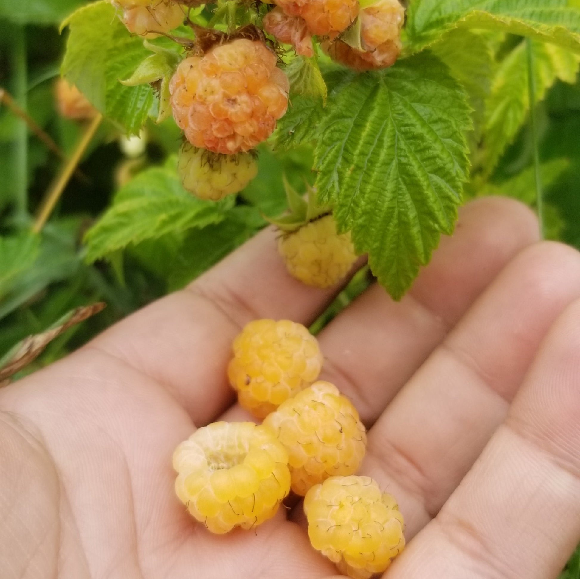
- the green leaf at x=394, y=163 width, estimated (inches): 1
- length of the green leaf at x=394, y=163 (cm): 4
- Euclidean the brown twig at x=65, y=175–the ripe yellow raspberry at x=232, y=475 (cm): 11
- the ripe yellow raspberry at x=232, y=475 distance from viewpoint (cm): 17
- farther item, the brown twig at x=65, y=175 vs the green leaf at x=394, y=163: brown twig
